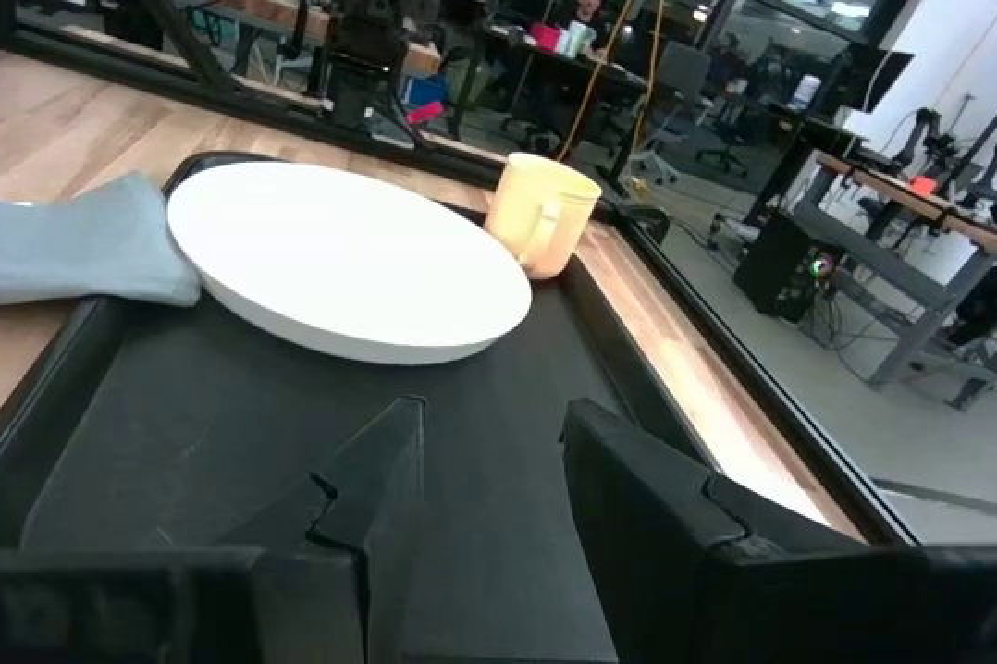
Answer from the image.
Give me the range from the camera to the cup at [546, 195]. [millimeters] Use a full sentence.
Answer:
The cup at [546, 195] appears at a camera distance of 508 millimeters.
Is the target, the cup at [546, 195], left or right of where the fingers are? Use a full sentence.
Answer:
To reach the cup at [546, 195], the hand has to go right.
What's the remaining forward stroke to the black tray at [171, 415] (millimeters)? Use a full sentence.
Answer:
Depth-wise, along the approach, the black tray at [171, 415] lies in front of the fingers by 153 millimeters.
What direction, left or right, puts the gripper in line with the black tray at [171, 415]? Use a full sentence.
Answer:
To grasp the black tray at [171, 415], the jaws have to slide left.
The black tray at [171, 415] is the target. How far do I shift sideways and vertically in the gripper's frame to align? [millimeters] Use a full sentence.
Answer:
The in-plane displacement from the gripper axis to the black tray at [171, 415] amounts to 142 millimeters to the left and 80 millimeters down.
